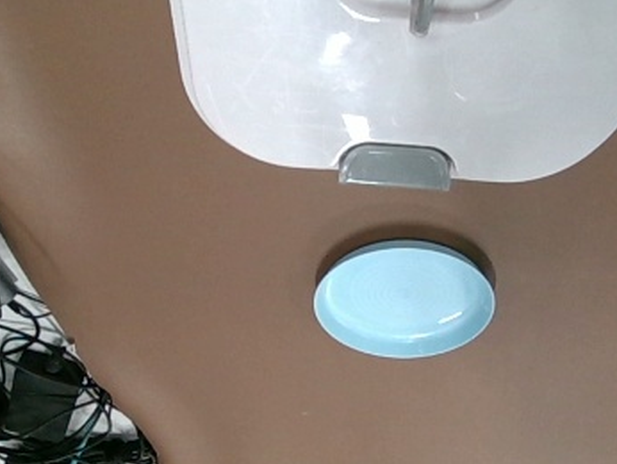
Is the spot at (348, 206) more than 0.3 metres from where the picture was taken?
Yes

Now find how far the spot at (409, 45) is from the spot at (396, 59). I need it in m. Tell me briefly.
Best guess: 0.010 metres.

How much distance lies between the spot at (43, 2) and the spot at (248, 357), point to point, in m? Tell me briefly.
It comes to 0.457 metres.

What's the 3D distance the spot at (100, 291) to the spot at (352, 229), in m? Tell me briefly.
roughly 0.290 metres

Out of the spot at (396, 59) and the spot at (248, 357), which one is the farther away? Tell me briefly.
It would be the spot at (248, 357).

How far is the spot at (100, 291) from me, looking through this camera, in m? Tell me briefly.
0.747 metres.

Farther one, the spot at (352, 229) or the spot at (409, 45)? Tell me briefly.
The spot at (352, 229), by depth.

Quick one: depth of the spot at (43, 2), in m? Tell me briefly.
Maybe 0.508 metres.

